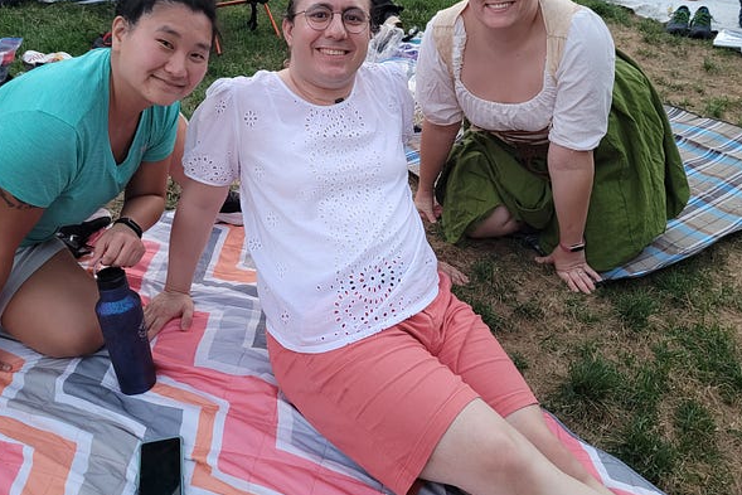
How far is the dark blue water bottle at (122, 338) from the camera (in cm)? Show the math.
Endpoints: (110, 266), (137, 395)
True span ≈ 37.5 cm
Span in pixels = √((137 - 110)² + (395 - 266)²) = 132 px
Focal length ≈ 710 px
Distance = focal length · true span / span in pixels = 710 · 37.5 / 132 = 201.7 cm
